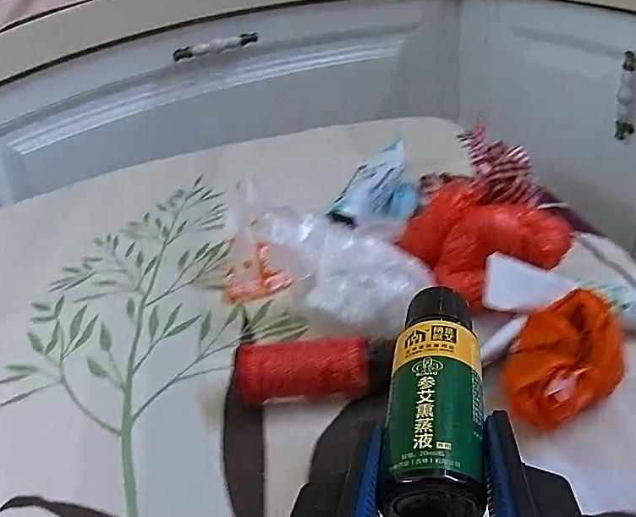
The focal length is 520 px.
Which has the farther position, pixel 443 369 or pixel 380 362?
pixel 380 362

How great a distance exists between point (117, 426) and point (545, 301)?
0.188 meters

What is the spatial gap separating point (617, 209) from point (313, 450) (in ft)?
2.065

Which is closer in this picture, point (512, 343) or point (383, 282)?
point (512, 343)

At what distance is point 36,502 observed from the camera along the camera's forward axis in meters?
0.172

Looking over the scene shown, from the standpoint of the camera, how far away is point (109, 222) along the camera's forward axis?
390 millimetres

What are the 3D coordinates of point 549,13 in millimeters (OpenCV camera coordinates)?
(306, -358, 625)

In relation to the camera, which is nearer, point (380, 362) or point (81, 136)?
point (380, 362)

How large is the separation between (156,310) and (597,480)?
0.745ft

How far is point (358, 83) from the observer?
2.605 feet

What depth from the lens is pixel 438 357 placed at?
120 mm

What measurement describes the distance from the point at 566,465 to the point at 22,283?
0.350 m

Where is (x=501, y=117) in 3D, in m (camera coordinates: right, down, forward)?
(0.293, -0.239, 0.800)

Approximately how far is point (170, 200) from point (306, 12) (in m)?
0.440

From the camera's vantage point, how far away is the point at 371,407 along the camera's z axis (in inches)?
7.67

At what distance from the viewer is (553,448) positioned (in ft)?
0.529

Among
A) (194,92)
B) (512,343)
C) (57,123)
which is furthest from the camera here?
(194,92)

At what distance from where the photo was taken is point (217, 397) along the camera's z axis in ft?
0.694

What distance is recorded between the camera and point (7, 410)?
22.0cm

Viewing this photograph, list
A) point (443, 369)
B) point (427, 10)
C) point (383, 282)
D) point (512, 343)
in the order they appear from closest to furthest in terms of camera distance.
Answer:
point (443, 369)
point (512, 343)
point (383, 282)
point (427, 10)

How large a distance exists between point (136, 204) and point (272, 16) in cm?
41.0

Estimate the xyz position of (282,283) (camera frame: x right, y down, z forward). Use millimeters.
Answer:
(-18, 13, 272)

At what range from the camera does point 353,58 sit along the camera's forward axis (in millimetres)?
770
